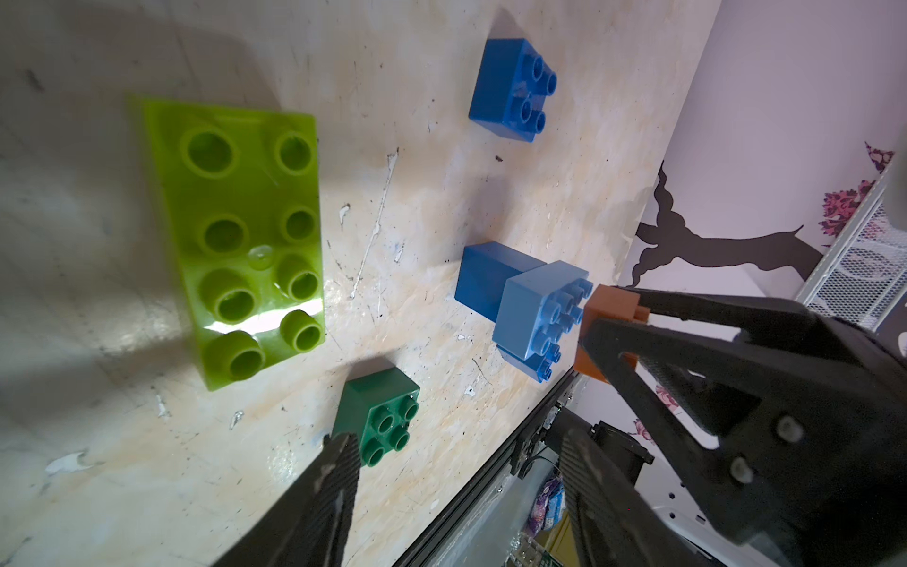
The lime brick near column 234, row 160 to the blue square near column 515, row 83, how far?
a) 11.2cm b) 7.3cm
a

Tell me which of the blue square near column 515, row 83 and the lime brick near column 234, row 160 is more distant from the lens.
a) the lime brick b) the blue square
b

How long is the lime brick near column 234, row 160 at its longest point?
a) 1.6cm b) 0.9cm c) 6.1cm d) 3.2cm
c

